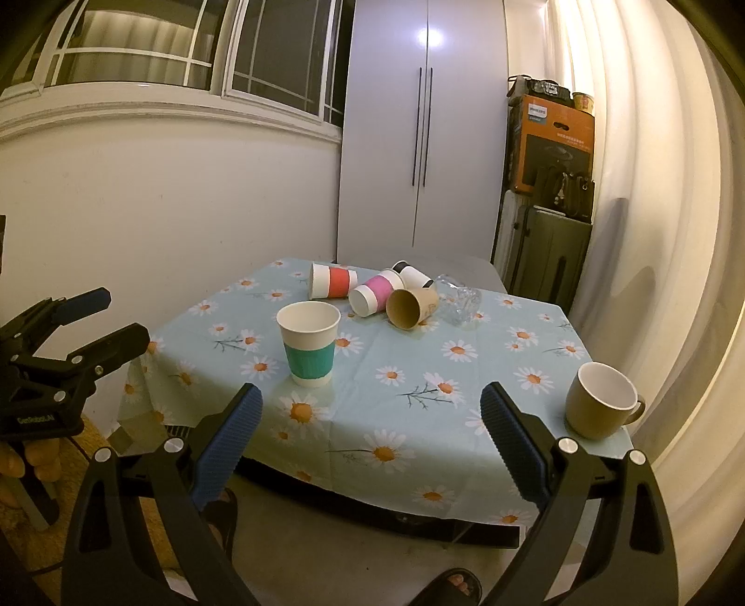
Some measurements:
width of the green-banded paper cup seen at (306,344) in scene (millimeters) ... 60
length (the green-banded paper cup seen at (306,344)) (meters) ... 0.11
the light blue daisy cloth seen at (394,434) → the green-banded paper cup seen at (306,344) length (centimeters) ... 14
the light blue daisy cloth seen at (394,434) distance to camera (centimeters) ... 29
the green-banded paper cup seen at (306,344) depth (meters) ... 0.31
